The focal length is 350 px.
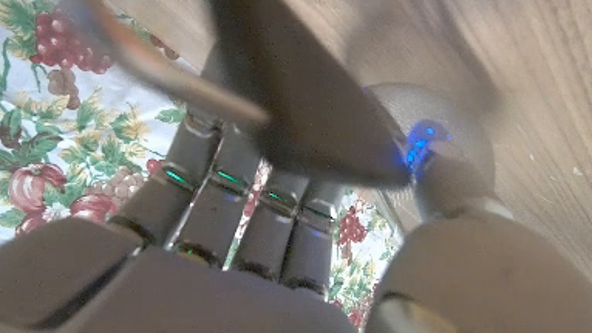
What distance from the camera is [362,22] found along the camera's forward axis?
0.640 ft

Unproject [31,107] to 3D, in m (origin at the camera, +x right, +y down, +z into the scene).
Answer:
(-0.336, -0.068, 0.446)

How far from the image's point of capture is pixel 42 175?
0.46 m

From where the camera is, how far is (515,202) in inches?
11.62

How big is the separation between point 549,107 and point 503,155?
7.2 cm

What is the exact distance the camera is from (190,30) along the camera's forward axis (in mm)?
379

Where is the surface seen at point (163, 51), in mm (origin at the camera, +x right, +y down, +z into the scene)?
(-194, -153, 515)

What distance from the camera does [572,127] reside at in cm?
17.2

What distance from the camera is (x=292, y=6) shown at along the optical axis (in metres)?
0.22

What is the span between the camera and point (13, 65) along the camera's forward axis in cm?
43.4

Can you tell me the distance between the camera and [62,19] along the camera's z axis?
0.45m

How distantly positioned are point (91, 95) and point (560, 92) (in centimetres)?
51.4

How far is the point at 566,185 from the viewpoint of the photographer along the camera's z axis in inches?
8.76

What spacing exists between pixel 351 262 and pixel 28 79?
2.124ft

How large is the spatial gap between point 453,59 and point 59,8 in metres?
0.48

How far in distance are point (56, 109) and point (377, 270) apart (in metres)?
0.70

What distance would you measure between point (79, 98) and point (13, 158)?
4.22 inches

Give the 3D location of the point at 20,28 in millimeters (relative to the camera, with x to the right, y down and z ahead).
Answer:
(-336, -154, 433)

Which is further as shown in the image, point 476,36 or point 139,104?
point 139,104
